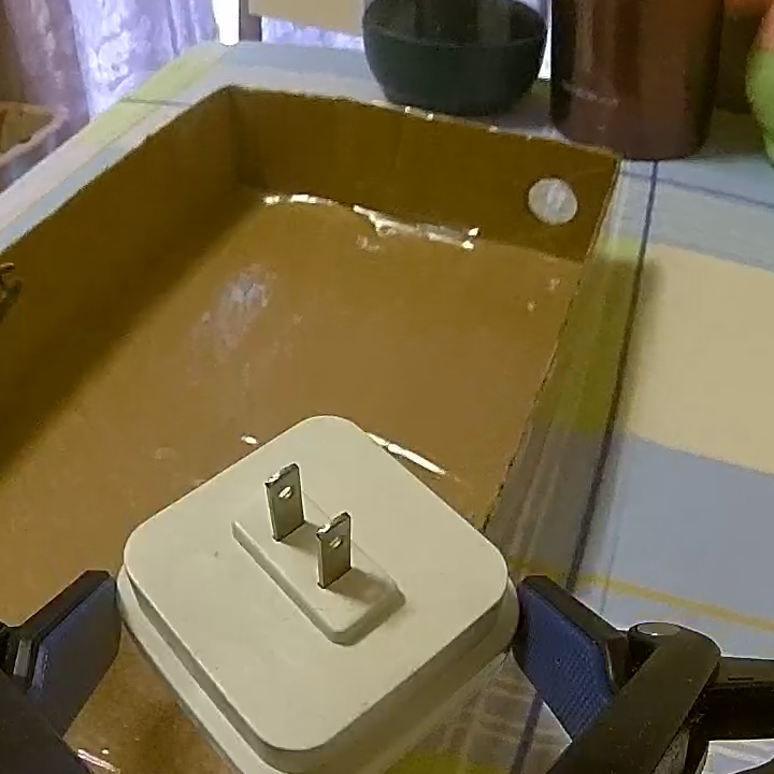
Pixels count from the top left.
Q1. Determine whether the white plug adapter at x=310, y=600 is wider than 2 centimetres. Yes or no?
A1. Yes

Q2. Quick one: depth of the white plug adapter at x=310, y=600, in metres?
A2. 0.118 metres

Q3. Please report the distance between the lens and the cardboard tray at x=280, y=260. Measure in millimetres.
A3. 396 millimetres

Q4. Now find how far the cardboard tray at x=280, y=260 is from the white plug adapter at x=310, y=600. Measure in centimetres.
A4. 29.6 centimetres

